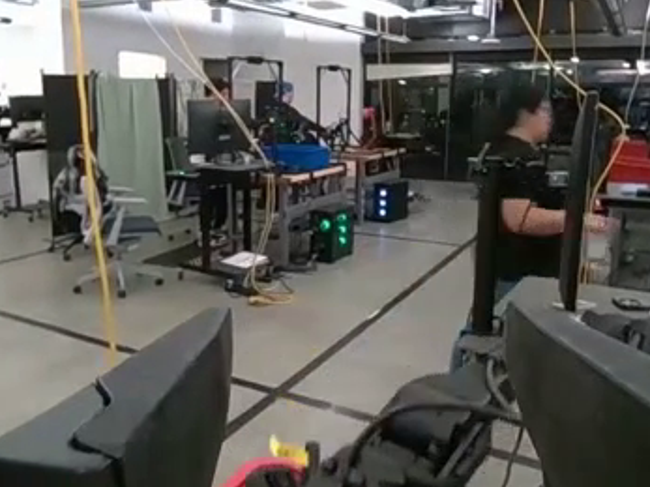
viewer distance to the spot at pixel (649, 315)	1.41 meters
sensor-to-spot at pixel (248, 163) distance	4.44 meters
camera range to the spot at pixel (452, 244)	5.52 meters
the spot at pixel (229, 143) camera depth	4.50 meters
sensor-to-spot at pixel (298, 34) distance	5.80 meters
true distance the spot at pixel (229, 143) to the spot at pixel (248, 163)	0.23 meters
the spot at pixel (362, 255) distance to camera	5.19 meters
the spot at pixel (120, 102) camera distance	5.31 meters
